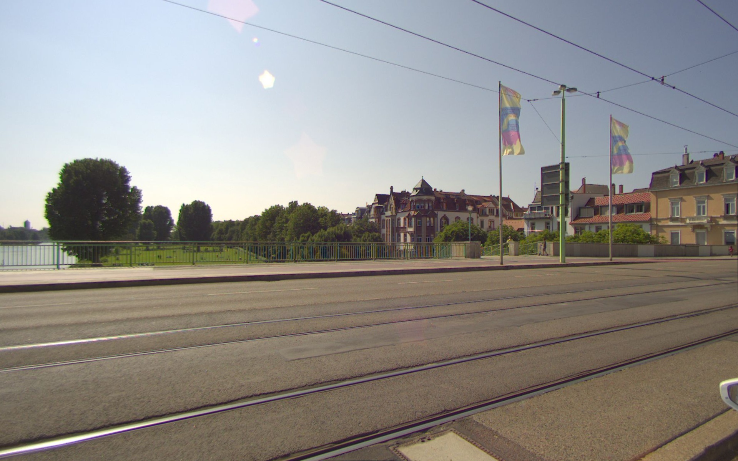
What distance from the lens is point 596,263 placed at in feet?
73.4

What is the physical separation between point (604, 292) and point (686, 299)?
63.8 inches

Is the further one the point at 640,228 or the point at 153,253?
the point at 640,228

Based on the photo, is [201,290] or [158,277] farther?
[158,277]

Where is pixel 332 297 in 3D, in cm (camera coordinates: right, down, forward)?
(-94, 148, 907)

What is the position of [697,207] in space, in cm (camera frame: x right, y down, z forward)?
(4040, -313, 4702)

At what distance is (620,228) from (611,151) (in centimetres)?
2027

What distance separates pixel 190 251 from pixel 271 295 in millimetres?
10192

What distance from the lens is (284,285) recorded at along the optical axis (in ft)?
36.1

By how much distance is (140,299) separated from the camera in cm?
851

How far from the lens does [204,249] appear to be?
17.8m

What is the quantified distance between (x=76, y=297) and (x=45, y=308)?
4.15 ft

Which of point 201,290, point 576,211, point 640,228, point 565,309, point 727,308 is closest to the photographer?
point 565,309

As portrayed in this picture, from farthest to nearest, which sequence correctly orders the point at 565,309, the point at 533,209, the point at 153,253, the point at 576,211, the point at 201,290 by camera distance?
the point at 533,209, the point at 576,211, the point at 153,253, the point at 201,290, the point at 565,309

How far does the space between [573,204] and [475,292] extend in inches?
2482

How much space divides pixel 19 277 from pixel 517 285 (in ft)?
47.9

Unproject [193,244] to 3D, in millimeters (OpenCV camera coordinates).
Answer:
(-8313, 495, 17611)

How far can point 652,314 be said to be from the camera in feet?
23.2

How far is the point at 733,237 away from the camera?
43.5m

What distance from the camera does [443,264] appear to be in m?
18.4

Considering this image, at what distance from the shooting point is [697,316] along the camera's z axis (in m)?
6.90

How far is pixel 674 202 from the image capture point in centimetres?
4935

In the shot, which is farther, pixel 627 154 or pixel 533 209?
pixel 533 209
